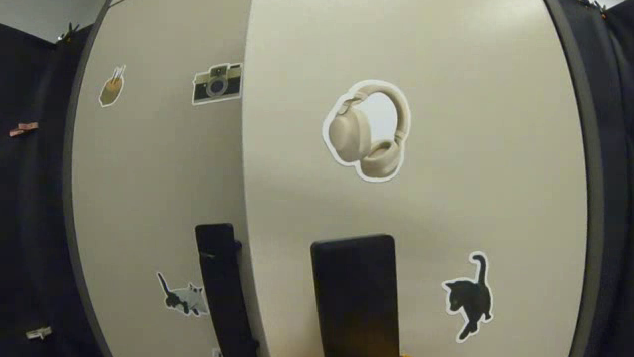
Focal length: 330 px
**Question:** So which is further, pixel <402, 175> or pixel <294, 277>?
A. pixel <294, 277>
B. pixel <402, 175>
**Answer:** B

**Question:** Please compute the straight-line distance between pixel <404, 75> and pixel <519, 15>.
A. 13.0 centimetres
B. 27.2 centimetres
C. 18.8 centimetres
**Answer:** A

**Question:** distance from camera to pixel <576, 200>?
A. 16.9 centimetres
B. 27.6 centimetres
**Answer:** A

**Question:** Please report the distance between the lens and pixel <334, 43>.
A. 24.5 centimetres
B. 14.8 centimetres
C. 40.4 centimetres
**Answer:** B

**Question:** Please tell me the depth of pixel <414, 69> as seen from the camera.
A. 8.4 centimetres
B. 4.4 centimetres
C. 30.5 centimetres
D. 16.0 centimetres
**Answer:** D

